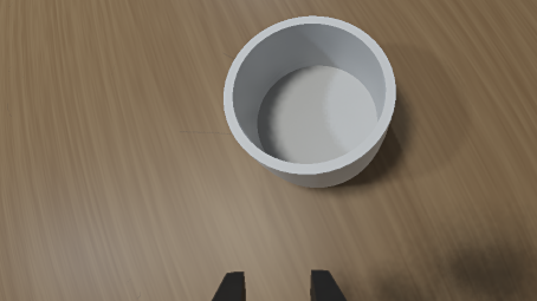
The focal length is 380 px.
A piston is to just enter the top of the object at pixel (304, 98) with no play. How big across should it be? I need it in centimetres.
6

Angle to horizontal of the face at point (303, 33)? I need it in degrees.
90

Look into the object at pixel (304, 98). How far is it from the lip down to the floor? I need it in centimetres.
3

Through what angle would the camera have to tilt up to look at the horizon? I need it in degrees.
71

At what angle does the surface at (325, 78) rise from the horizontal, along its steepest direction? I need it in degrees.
0

